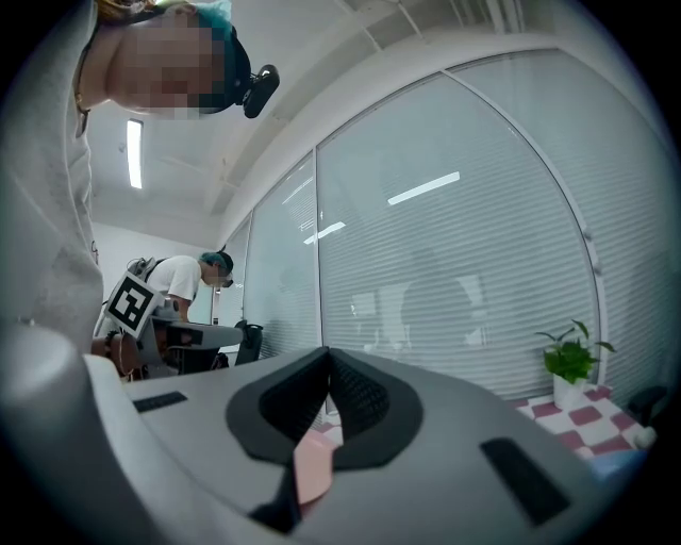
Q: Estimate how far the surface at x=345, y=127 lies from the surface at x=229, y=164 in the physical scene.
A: Roughly 2109 mm.
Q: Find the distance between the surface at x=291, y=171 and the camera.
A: I'd estimate 1269 mm.
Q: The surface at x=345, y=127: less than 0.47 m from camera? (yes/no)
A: No.
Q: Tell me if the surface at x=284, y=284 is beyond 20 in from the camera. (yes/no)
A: Yes.
